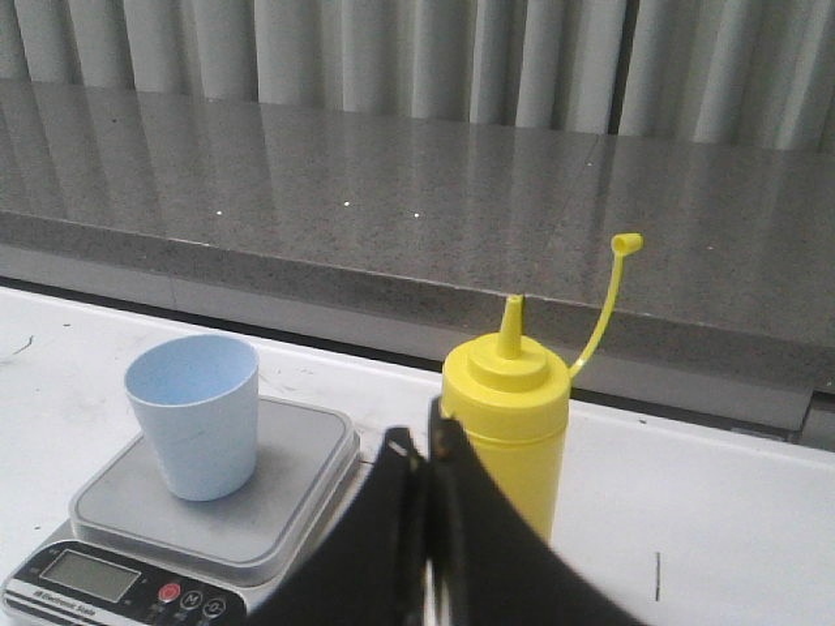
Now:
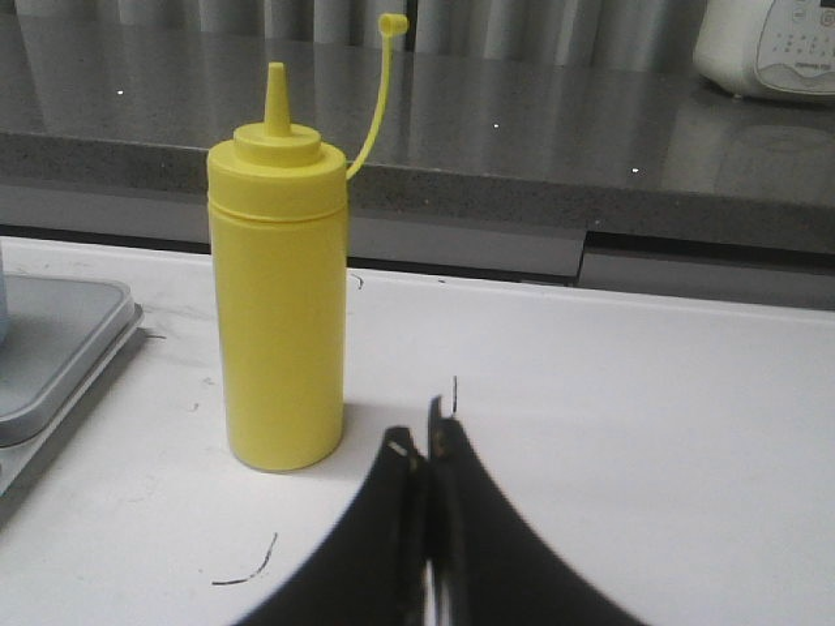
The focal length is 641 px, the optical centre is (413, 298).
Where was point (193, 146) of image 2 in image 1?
[410, 276]
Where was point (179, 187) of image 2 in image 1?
[394, 309]
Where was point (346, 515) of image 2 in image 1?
on the gripper
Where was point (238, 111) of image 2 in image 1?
[448, 228]
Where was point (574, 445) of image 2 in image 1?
out of view
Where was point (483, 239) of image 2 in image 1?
[692, 383]
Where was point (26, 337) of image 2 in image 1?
[268, 471]
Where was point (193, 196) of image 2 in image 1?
[405, 317]
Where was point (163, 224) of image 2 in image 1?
[376, 339]
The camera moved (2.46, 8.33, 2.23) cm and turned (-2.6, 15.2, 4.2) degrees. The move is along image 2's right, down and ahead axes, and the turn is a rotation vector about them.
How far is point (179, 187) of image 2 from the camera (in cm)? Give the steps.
Match in image 1: (394, 309)
Lens distortion: small
With the camera's turn undone = (394, 309) rotated by (2.6, -15.2, -4.2) degrees = (218, 287)
Shift in y = 287 − 187 = 100 px
Pixels from centre = 287 − 298 = -11 px
Depth = (focal length × move down − pixels from centre × move ahead) / shift = (641 × 8.33 − (-11) × 2.23) / 100 = (5339.53 − (-24.53)) / 100 = 5364.06 / 100 = 53.6 cm
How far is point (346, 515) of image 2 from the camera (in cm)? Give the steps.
Match in image 1: it moves with the camera, so can't triangulate
Estimated depth ≈ 8.3 cm
